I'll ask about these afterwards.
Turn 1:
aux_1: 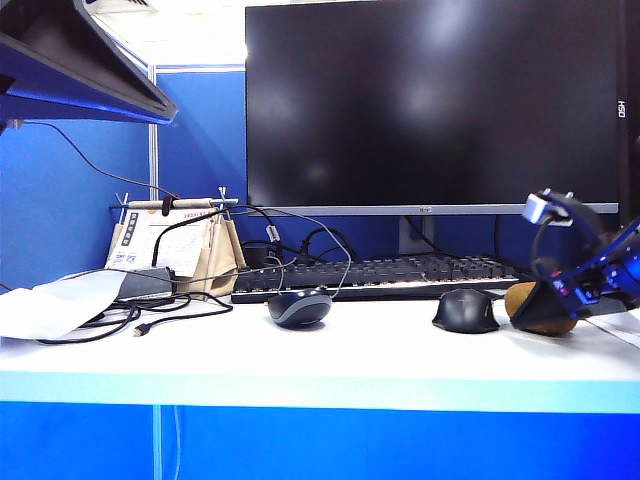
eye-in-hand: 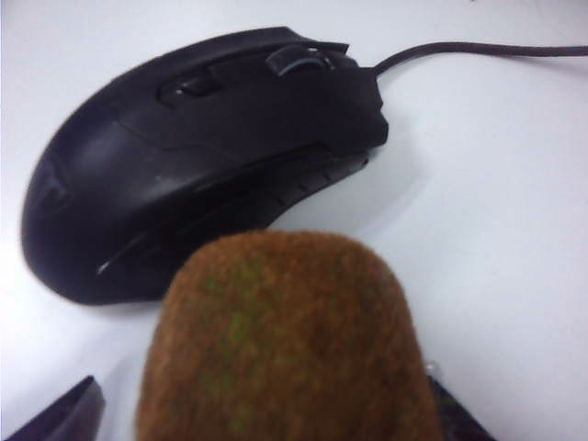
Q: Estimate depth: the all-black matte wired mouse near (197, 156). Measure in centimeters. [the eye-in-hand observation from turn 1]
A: It's roughly 11.0 cm from the lens.
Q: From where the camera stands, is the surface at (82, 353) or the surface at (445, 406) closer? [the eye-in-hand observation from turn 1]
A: Should be the surface at (445, 406).
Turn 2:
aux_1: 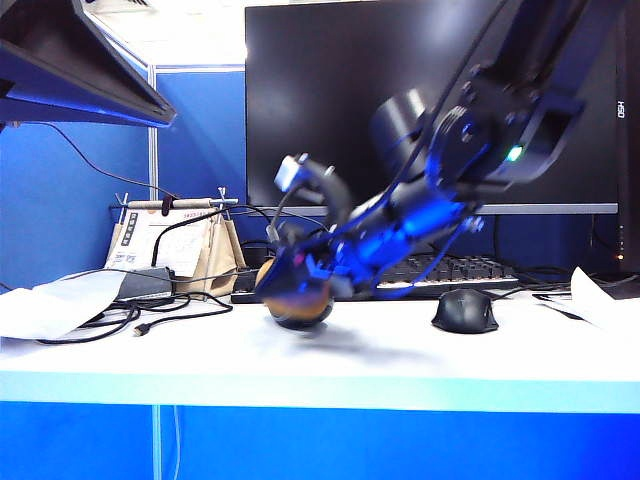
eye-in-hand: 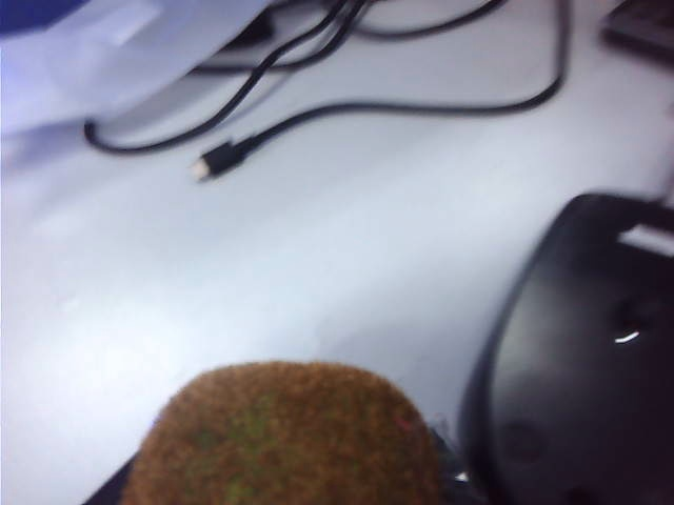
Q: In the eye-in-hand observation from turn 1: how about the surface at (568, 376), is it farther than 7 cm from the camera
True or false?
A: True.
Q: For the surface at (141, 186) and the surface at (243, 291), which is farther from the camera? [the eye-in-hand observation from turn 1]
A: The surface at (141, 186) is the more distant one.
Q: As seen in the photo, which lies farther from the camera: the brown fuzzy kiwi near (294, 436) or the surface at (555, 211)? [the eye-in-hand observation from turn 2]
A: The surface at (555, 211) is further.
